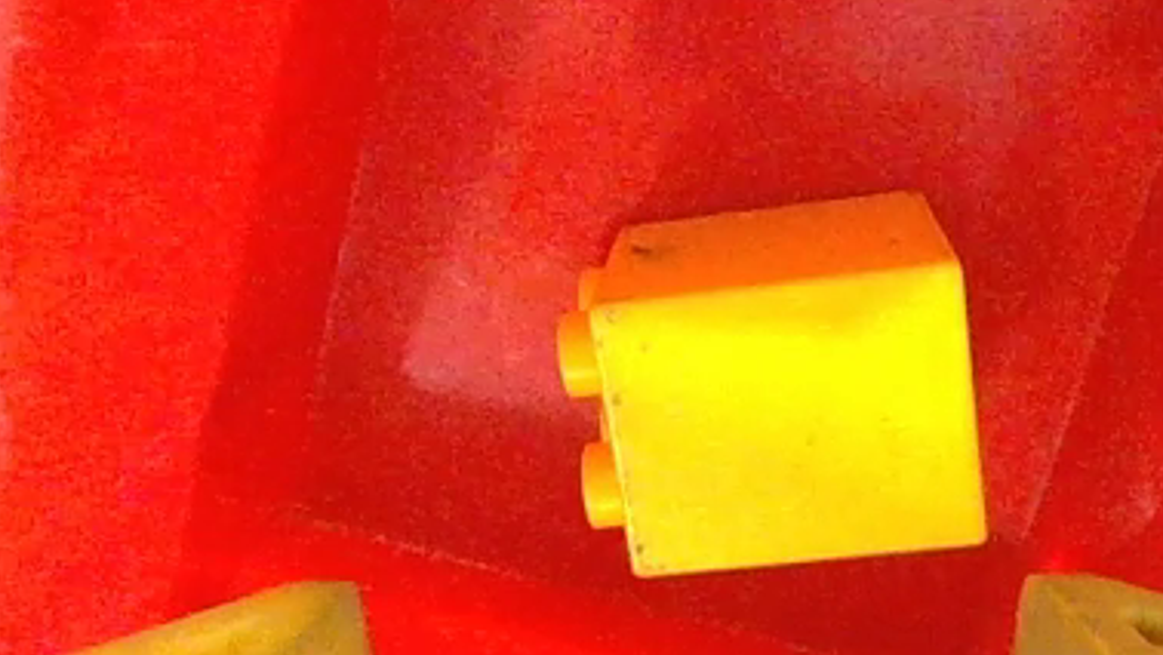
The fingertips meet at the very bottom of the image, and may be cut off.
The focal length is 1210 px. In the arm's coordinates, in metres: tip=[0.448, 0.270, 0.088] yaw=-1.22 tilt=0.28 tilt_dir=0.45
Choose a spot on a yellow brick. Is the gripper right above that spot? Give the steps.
Yellow brick: pixel (776, 358)
Going straight down, the gripper lands at: (695, 461)
Gap right in the picture ≈ 0.009 m
Gap up in the picture ≈ 0.012 m
Picture right, in the arm's axes = (cos(yaw), sin(yaw)) = (cos(-1.22), sin(-1.22)) = (0.344, -0.939)
Picture up, in the arm's axes = (-sin(yaw), cos(yaw)) = (0.939, 0.344)
Move = gap right × picture right + gap up × picture up = 0.009 × (0.344, -0.939) + 0.012 × (0.939, 0.344) = (0.014, -0.004) m
Goal = tip + move = (0.448, 0.270) + (0.014, -0.004) = (0.462, 0.266) m
Length of the move = √(0.014² + (-0.004)²) = 0.015 m
Lined up (within 0.02 m)? 0.015 < 0.02, so yes
